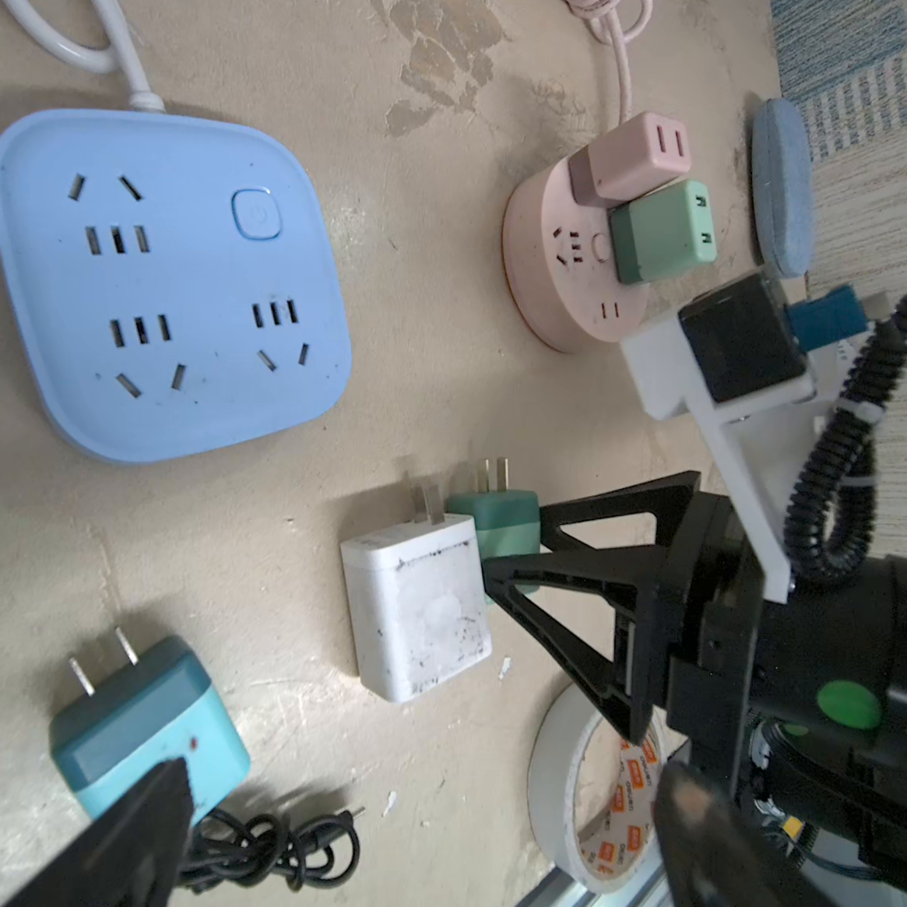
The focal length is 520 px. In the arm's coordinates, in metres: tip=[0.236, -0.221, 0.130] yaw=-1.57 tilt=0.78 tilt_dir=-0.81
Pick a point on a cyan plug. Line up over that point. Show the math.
Cyan plug: pixel (154, 713)
Spot straight below the gripper: (225, 592)
Error right in the picture: about -0.027 m
Error up in the picture: about -0.023 m
Picture right, in the arm's axes = (cos(yaw), sin(yaw)) = (cos(-1.57), sin(-1.57)) = (0.001, -1.000)
Picture up, in the arm's axes = (-sin(yaw), cos(yaw)) = (1.000, 0.001)
Move = error right * picture right + error up * picture up = -0.027 * (0.001, -1.000) + (-0.023) * (1.000, 0.001) = (-0.023, 0.027) m
Target = tip + move = (0.236, -0.221) + (-0.023, 0.027) = (0.213, -0.194) m
Distance to move = sqrt((-0.023)^2 + 0.027^2) = 0.035 m
Already lined up (within 0.02 m)? 0.035 >= 0.02, so no
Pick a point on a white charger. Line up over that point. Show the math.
White charger: pixel (414, 577)
Spot straight below the gripper: (225, 592)
Error right in the picture: about 0.061 m
Error up in the picture: about 0.003 m
Picture right, in the arm's axes = (cos(yaw), sin(yaw)) = (cos(-1.57), sin(-1.57)) = (0.001, -1.000)
Picture up, in the arm's axes = (-sin(yaw), cos(yaw)) = (1.000, 0.001)
Move = error right * picture right + error up * picture up = 0.061 * (0.001, -1.000) + 0.003 * (1.000, 0.001) = (0.003, -0.061) m
Target = tip + move = (0.236, -0.221) + (0.003, -0.061) = (0.239, -0.282) m
Distance to move = sqrt(0.003^2 + (-0.061)^2) = 0.061 m
Already lined up (within 0.02 m)? 0.061 >= 0.02, so no
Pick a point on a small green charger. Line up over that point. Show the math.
Small green charger: pixel (507, 512)
Spot straight below the gripper: (225, 592)
Error right in the picture: about 0.118 m
Error up in the picture: about 0.022 m
Picture right, in the arm's axes = (cos(yaw), sin(yaw)) = (cos(-1.57), sin(-1.57)) = (0.001, -1.000)
Picture up, in the arm's axes = (-sin(yaw), cos(yaw)) = (1.000, 0.001)
Move = error right * picture right + error up * picture up = 0.118 * (0.001, -1.000) + 0.022 * (1.000, 0.001) = (0.022, -0.118) m
Target = tip + move = (0.236, -0.221) + (0.022, -0.118) = (0.258, -0.339) m
Distance to move = sqrt(0.022^2 + (-0.118)^2) = 0.120 m
Already lined up (within 0.02 m)? 0.120 >= 0.02, so no
